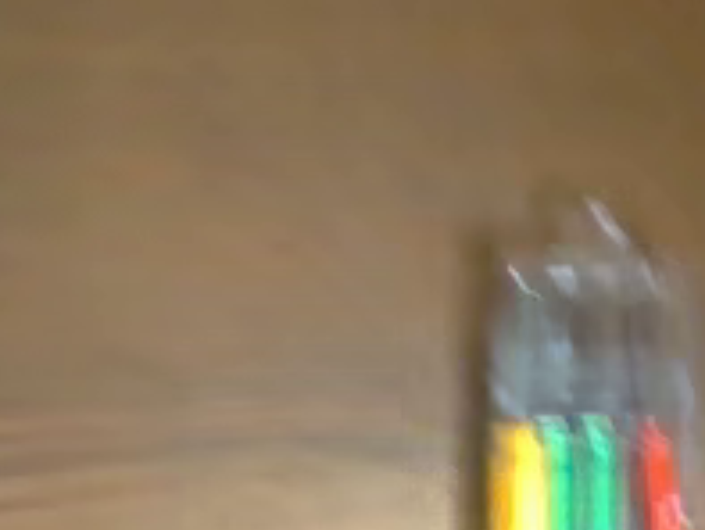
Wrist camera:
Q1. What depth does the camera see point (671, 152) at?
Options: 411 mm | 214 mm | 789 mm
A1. 411 mm

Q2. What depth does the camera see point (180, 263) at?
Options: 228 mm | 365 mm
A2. 365 mm

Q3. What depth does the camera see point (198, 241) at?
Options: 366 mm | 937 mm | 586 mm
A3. 366 mm

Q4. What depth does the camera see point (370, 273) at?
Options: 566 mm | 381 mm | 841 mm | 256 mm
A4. 381 mm

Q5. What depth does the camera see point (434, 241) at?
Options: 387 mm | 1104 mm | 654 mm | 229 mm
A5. 387 mm

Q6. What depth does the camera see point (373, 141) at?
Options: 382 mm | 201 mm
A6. 382 mm

